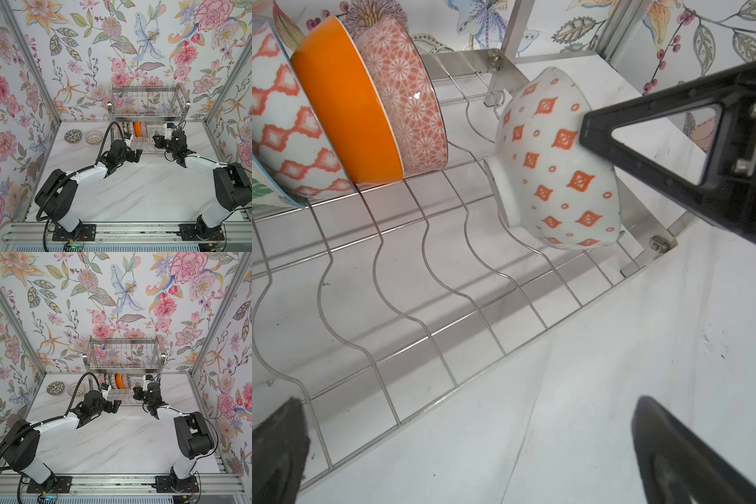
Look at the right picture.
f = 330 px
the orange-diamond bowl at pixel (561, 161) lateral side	right
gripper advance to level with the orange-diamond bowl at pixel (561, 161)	11.4 centimeters
